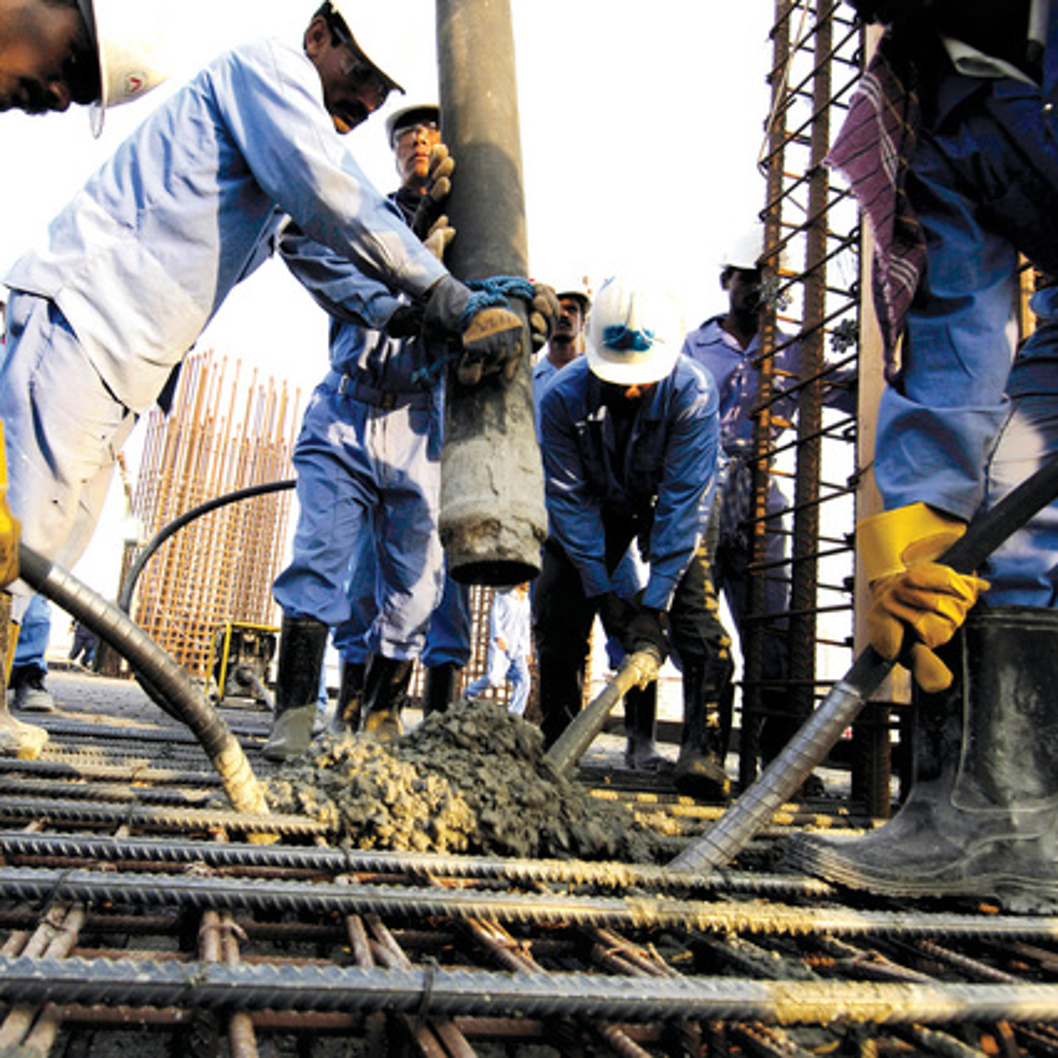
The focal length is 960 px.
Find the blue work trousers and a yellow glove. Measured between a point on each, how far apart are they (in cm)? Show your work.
Blue work trousers: pixel (374, 504), depth ≈ 228.1 cm
Yellow glove: pixel (914, 588), depth ≈ 121.9 cm
Gap across the image ≈ 74.1 cm
Depth gap = 228.1 − 121.9 = 106.2 cm
Straight-line distance = √(gap across the image² + depth gap²) = √(74.1² + 106.2²) = 129.5 cm
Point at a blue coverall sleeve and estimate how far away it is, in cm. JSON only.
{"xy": [319, 173], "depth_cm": 166.0}
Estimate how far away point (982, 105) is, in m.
1.300
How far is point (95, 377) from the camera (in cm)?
169.2
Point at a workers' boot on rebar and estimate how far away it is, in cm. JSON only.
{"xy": [979, 777], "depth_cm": 123.8}
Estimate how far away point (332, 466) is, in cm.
219.0
